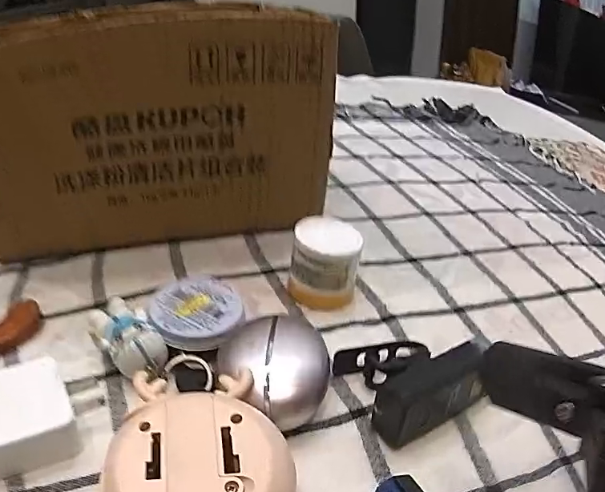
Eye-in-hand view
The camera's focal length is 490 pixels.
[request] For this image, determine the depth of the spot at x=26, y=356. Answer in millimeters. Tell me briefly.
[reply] In this image, the depth of the spot at x=26, y=356 is roughly 221 millimeters.
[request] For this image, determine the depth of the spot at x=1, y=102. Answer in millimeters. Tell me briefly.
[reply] In this image, the depth of the spot at x=1, y=102 is roughly 224 millimeters.
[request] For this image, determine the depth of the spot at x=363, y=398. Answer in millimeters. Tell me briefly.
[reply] In this image, the depth of the spot at x=363, y=398 is roughly 229 millimeters.
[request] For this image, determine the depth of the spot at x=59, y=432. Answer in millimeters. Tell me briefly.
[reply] In this image, the depth of the spot at x=59, y=432 is roughly 167 millimeters.
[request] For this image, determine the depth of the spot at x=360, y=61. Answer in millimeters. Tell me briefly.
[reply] In this image, the depth of the spot at x=360, y=61 is roughly 930 millimeters.
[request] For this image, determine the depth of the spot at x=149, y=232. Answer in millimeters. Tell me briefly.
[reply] In this image, the depth of the spot at x=149, y=232 is roughly 309 millimeters.
